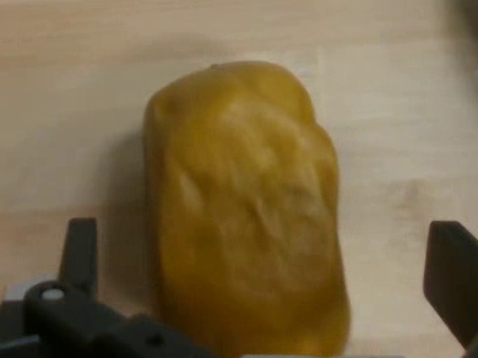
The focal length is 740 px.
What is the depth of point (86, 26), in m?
0.28
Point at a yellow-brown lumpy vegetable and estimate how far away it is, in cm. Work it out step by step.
Pixel: (242, 169)
Edge pixels: (153, 219), (336, 204)
Size in the image = sqrt((336 - 153)^2 + (219 - 204)^2) = 184 px
Actual size ≈ 5.2 cm
Distance from the camera = focal length * actual size / size in the image = 740 * 5.2 / 184 = 20.9 cm
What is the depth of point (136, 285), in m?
0.25
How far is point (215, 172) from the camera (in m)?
0.21
